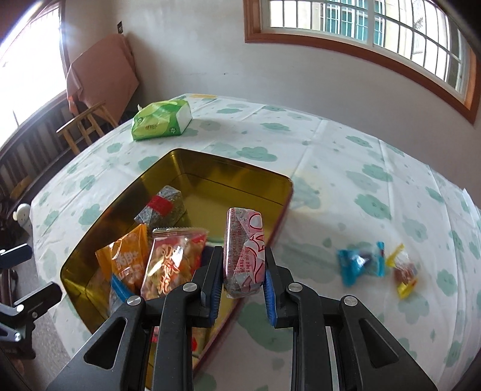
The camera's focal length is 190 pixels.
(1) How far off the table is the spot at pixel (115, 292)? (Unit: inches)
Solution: It's 1.4 inches up.
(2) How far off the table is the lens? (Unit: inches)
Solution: It's 7.1 inches up.
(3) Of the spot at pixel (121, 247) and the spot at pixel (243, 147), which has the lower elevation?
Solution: The spot at pixel (243, 147) is lower.
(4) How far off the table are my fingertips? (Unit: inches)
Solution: The tips are 2.3 inches up.
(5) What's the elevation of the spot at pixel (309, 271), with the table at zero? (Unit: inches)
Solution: Its height is 0.0 inches.
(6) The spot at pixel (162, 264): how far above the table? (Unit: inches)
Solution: It's 2.0 inches up.
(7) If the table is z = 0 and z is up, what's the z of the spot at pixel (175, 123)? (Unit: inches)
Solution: Its height is 1.3 inches.
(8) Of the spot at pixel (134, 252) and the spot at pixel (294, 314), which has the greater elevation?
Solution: It's the spot at pixel (294, 314).
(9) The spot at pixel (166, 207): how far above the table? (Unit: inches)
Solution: It's 1.4 inches up.
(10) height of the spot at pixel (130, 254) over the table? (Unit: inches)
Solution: Its height is 1.9 inches.
